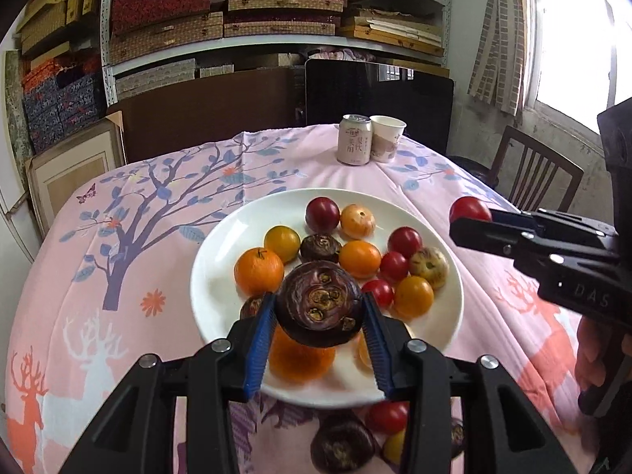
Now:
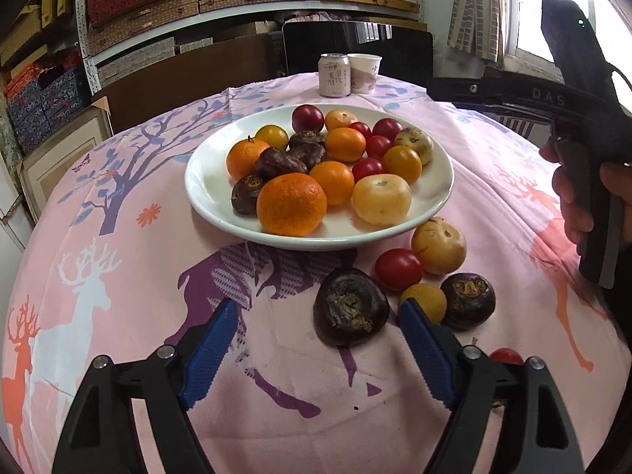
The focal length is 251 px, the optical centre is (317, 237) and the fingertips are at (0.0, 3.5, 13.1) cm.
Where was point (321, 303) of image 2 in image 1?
[318, 446]
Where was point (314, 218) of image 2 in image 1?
[319, 371]
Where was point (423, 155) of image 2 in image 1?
[437, 283]
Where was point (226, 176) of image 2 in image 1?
[233, 284]
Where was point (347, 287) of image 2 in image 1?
[341, 437]
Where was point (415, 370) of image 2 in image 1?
out of view
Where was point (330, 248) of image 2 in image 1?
[329, 408]
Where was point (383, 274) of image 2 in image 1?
[374, 421]
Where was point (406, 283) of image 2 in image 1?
[394, 430]
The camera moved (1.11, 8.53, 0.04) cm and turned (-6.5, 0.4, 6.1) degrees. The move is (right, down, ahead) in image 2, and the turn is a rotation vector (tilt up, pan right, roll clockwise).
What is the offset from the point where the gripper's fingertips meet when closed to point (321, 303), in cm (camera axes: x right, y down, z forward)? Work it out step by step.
Match in image 1: (318, 446)
Lens distortion: too large to triangulate
Depth ≈ 13.6 cm
Right of the camera = (x - centre x) · depth / focal length = (321 - 317) · 13.6 / 251 = 0.2 cm
Down from the camera = (y - centre y) · depth / focal length = (303 - 237) · 13.6 / 251 = 3.6 cm
Offset = (right, down, depth) - fingertips = (0.2, 3.6, 13.6) - (0.0, 3.5, 13.1) = (0.2, 0.1, 0.5) cm
Is that point where the fingertips would close? yes
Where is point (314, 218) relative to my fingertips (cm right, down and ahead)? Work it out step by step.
Match in image 1: (319, 371)
Lens distortion: too large to triangulate
Depth ≈ 16.1 cm
Right of the camera = (x - centre x) · depth / focal length = (314 - 317) · 16.1 / 251 = -0.2 cm
Down from the camera = (y - centre y) · depth / focal length = (218 - 237) · 16.1 / 251 = -1.2 cm
Offset = (right, down, depth) - fingertips = (-0.2, -1.2, 16.1) - (0.0, 3.5, 13.1) = (-0.2, -4.7, 3.0) cm
Is that point where the fingertips would close? no
